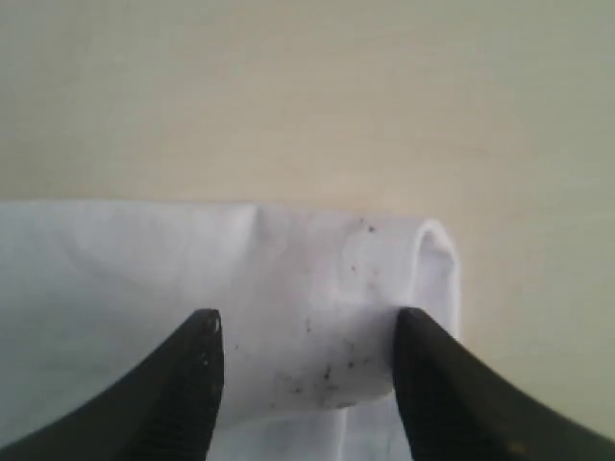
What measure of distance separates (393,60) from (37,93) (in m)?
0.173

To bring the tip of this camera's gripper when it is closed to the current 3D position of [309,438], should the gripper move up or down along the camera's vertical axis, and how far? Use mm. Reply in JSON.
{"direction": "down", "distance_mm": 41}

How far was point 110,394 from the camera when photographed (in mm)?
79

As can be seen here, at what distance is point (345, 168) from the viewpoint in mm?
165

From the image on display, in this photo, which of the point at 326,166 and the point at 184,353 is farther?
the point at 326,166

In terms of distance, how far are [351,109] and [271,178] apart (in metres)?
0.038

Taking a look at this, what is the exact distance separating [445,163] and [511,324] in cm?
5.2

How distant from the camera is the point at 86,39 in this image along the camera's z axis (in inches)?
8.71

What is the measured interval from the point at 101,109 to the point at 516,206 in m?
0.175

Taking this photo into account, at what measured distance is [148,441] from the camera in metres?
0.068

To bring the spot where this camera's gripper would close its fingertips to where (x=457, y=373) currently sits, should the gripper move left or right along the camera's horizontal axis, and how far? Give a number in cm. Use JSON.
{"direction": "right", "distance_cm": 2.6}

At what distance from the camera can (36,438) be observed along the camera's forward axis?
6.5cm

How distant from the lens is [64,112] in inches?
8.74

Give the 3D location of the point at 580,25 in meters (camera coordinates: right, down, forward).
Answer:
(0.081, -0.055, 0.141)

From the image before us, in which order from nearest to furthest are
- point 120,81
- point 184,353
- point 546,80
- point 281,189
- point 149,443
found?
point 149,443, point 184,353, point 546,80, point 281,189, point 120,81

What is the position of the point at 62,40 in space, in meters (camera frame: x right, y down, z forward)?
(-0.116, -0.081, 0.227)

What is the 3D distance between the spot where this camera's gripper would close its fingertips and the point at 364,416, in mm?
49

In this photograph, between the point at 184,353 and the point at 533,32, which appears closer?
the point at 184,353

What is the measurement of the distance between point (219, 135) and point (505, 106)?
0.103 m

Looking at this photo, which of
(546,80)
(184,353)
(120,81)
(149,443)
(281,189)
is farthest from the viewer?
(120,81)

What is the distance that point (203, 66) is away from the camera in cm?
19.3

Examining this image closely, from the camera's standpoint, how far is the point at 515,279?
0.141 meters

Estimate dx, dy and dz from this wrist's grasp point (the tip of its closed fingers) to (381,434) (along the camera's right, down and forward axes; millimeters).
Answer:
(22, 37, 31)

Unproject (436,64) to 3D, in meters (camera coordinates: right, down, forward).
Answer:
(0.043, -0.048, 0.156)

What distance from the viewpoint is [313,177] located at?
0.554ft
